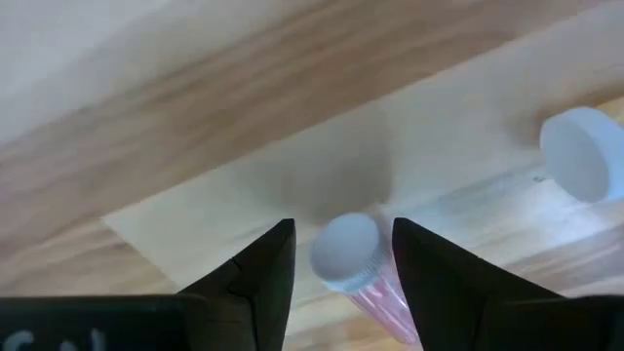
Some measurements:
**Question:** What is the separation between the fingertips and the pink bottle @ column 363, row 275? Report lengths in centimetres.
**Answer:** 1.6 cm

